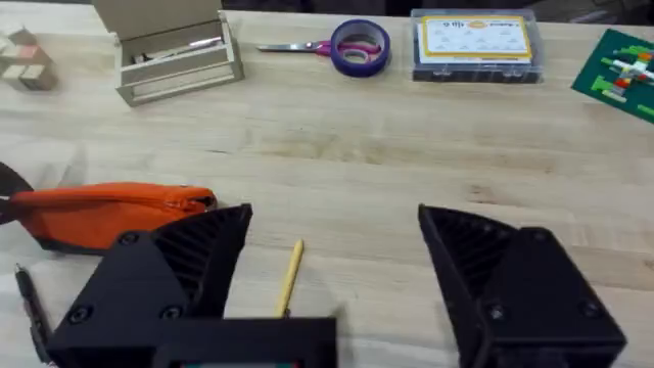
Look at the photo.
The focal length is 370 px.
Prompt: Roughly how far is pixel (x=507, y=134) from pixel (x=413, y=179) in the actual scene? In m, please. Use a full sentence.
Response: Pixel (x=413, y=179) lies at a distance from pixel (x=507, y=134) of about 0.155 m.

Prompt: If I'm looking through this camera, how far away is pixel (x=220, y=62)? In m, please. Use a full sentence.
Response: The range from the camera to pixel (x=220, y=62) is 0.599 m.

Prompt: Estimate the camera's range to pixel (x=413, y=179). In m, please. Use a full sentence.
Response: The camera sees pixel (x=413, y=179) at a depth of 0.502 m.

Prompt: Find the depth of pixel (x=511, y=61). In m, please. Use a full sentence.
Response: From where the picture was taken, pixel (x=511, y=61) is about 0.551 m away.

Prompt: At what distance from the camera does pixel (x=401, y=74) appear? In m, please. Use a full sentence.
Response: The camera's distance to pixel (x=401, y=74) comes out to 0.599 m.

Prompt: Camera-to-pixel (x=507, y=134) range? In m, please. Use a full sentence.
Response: Pixel (x=507, y=134) sits 0.529 m from the camera.

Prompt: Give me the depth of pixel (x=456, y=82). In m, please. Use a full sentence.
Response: The distance between the lens and pixel (x=456, y=82) is 0.584 m.

